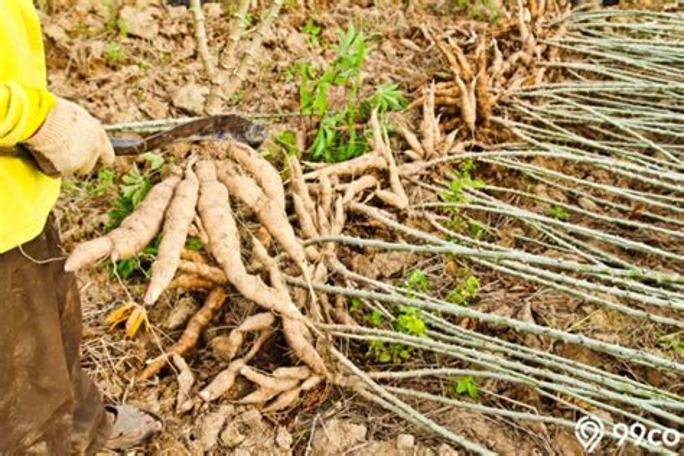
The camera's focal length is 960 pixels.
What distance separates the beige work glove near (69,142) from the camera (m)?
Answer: The camera is 1.379 m from the beige work glove near (69,142).
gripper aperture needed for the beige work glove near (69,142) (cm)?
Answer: 10.4 cm or so.
